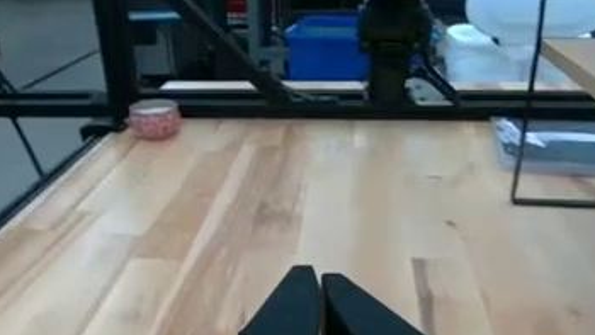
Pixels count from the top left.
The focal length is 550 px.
> Depth estimate for the point at (322, 107), please.
a: 40.5 cm
b: 73.8 cm
b
> Estimate the real-world distance between the point at (90, 289) and the point at (379, 235).
a: 166.2 cm
b: 45.3 cm
c: 23.6 cm
d: 86.7 cm
c
> Estimate how far the point at (322, 107) lies from the point at (390, 43) in the physical scene.
a: 11.8 cm
b: 23.9 cm
a
> The point at (107, 303) is how far from the point at (266, 325)?
a: 34.2 cm
b: 54.6 cm
a
> What's the distance to the point at (90, 289) from the camera position?
a: 40.0 cm
b: 25.5 cm
a
> The point at (107, 303) closer than 100 cm to the lens?
a: Yes
b: No
a
> Is the point at (266, 325) less than 10 cm away from where the picture was taken?
a: No
b: Yes
b
